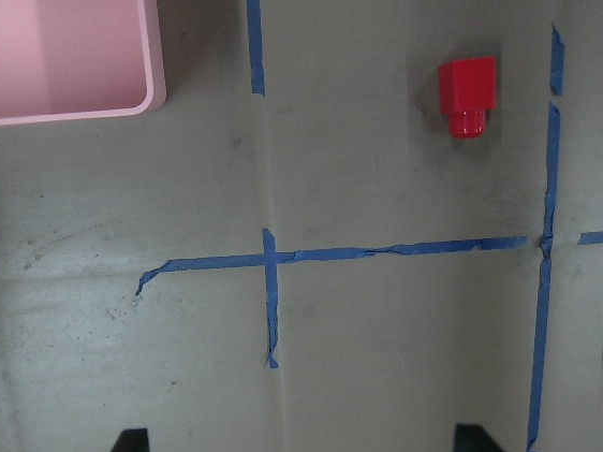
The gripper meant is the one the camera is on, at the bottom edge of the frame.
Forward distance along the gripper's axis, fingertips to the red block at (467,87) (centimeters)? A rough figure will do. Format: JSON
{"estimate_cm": 23}
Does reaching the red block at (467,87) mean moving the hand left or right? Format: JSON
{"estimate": "right"}
